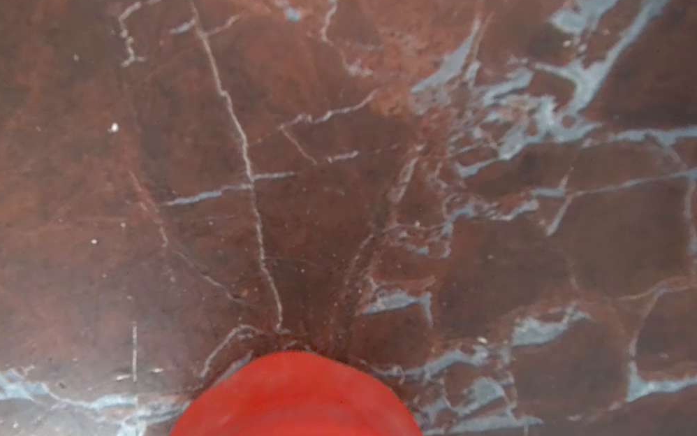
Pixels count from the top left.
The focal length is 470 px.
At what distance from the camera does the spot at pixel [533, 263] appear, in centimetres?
It's 11.4 centimetres away.
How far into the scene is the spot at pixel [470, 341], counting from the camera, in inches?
I'd say 4.4 inches.
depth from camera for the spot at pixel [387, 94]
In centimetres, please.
Around 10.8 centimetres.
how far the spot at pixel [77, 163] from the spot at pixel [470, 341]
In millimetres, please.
The distance is about 97 millimetres.
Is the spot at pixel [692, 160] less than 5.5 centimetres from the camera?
No.
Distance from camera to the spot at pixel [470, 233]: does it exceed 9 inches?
No.
